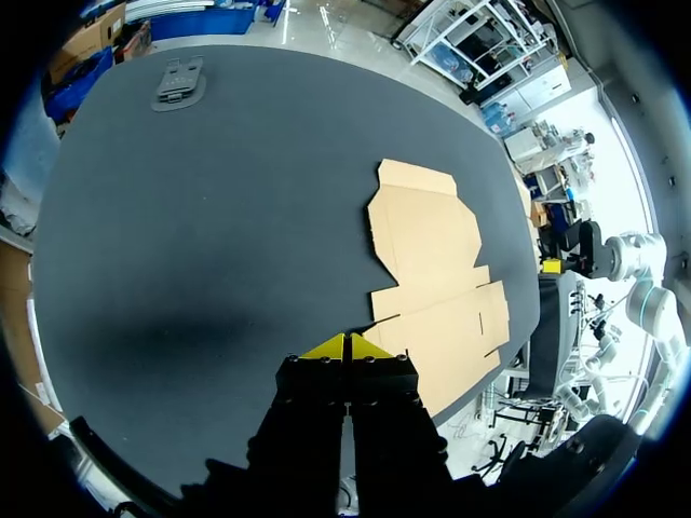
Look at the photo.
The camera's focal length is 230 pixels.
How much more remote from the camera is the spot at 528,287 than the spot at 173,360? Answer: 36.5 centimetres.
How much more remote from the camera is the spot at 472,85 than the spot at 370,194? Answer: 199.6 centimetres.
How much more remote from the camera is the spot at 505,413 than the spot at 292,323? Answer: 146.5 centimetres.
